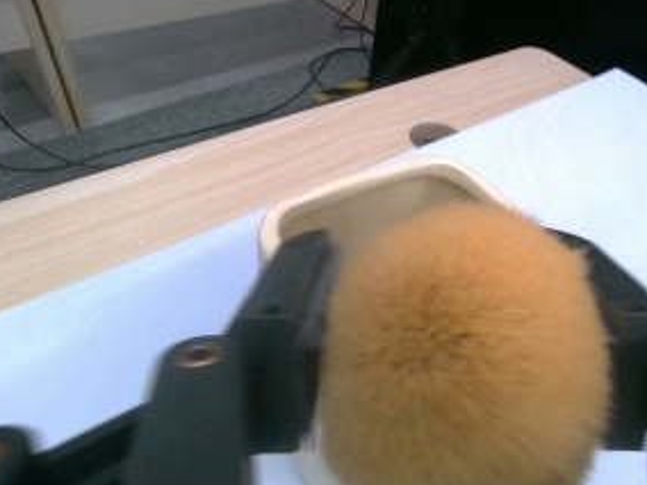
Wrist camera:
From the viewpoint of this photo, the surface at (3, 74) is 153.5cm away.
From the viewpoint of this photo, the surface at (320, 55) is 181.5cm away.
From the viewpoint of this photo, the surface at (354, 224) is 16.8cm away.
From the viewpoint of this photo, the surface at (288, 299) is 8.0cm away.
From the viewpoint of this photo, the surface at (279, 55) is 178.2cm away.
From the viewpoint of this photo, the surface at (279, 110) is 156.0cm away.
